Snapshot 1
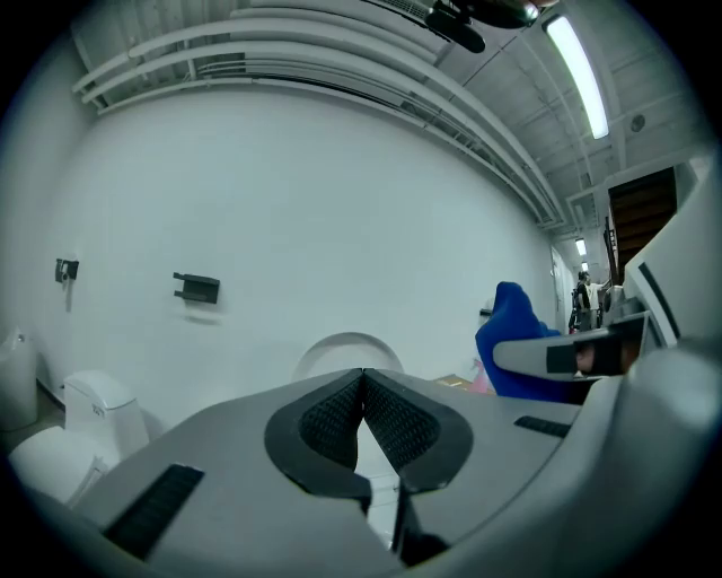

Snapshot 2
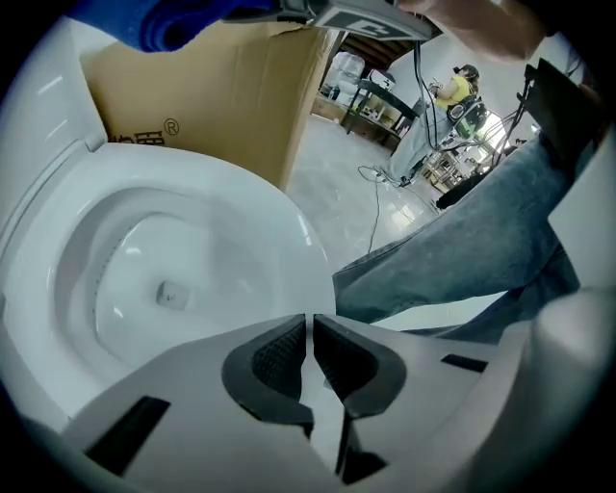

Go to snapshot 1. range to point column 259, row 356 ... 65.9 cm
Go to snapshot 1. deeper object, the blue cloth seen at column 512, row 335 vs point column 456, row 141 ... point column 456, row 141
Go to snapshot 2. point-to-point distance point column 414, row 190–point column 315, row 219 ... 169.0 cm
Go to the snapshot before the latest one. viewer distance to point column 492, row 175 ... 168.6 cm
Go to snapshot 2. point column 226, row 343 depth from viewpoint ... 6.4 cm
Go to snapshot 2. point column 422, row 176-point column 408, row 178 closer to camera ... point column 408, row 178
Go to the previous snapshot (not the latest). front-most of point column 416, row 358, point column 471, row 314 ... point column 416, row 358
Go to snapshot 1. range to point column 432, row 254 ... 106.4 cm
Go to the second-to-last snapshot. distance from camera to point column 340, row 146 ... 93.6 cm
